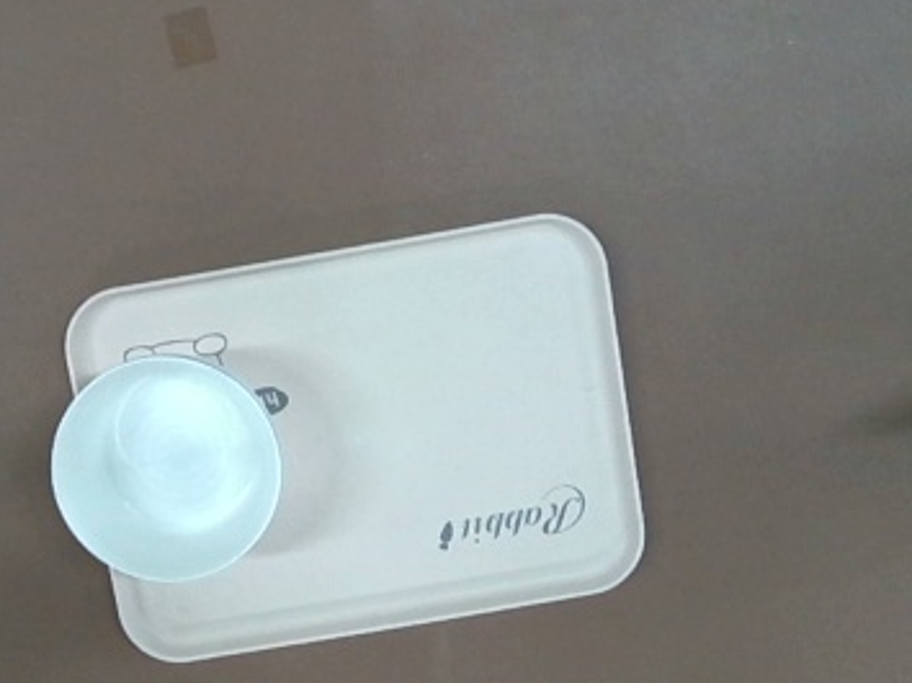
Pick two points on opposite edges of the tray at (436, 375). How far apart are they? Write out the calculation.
Real size ≈ 22.0 cm
Edge pixels: (327, 253), (389, 627)
Size in the image = √((389 - 327)² + (627 - 253)²) = 379 px
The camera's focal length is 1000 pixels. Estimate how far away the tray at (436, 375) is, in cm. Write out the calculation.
Distance from the camera = focal length · real size / size in the image = 1000 · 22.0 / 379 = 58.0 cm
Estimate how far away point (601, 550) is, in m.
0.577
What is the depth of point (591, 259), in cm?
55.9
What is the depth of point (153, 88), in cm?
55.2
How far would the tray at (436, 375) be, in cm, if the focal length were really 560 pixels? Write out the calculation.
Distance from the camera = focal length · real size / size in the image = 560 · 22.0 / 379 = 32.5 cm
